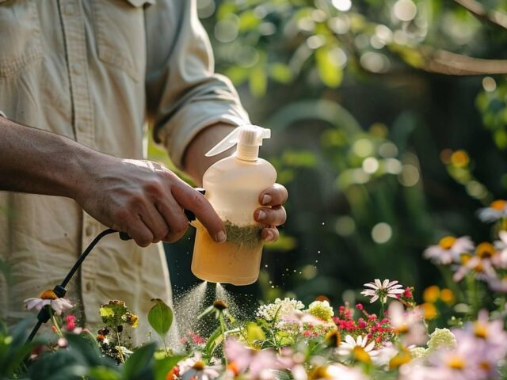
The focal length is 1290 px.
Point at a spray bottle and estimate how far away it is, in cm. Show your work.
Position in the image: (234, 210)
Opposite edges: (223, 281), (247, 124)
Span in pixels = √((247 - 223)² + (281 - 124)²) = 159 px
Real span ≈ 19.5 cm
Distance = focal length × real span / span in pixels = 1290 × 19.5 / 159 = 158.2 cm
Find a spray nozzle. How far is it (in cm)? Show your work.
Position in the image: (242, 138)
Opposite edges: (204, 153), (270, 130)
Span in pixels = √((270 - 204)² + (153 - 130)²) = 70 px
Real span ≈ 8.5 cm
Distance = focal length × real span / span in pixels = 1290 × 8.5 / 70 = 156.6 cm
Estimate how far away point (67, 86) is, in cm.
188.8
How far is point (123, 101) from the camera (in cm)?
197.4
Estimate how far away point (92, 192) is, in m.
1.554
